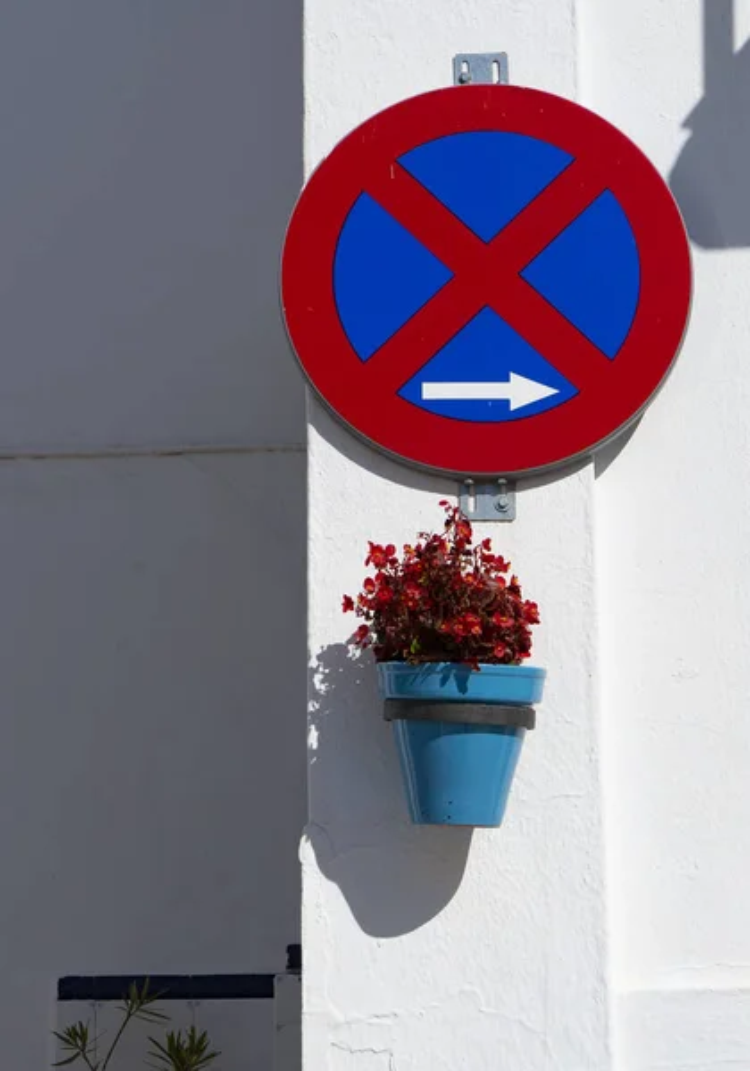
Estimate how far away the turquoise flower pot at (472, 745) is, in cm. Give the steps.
Opposite edges: (379, 679), (545, 679)
Physical size ≈ 29.6 cm
Size in the image = 545 − 379 = 166 px
Focal length ≈ 1730 px
Distance = focal length × physical size / size in the image = 1730 × 29.6 / 166 = 308.5 cm
